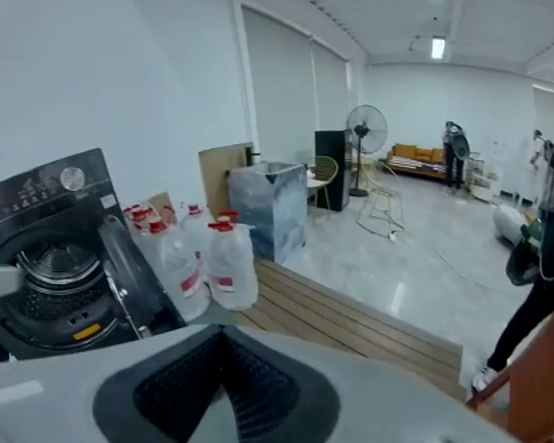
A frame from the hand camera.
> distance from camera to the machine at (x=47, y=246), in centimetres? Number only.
30.4
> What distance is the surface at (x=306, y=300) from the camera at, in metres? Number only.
1.187
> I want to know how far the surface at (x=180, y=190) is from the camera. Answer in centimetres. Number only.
136.8
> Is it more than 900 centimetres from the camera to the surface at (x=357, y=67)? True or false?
false
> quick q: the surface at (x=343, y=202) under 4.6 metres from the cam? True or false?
true
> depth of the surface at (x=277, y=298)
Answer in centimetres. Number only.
115.6
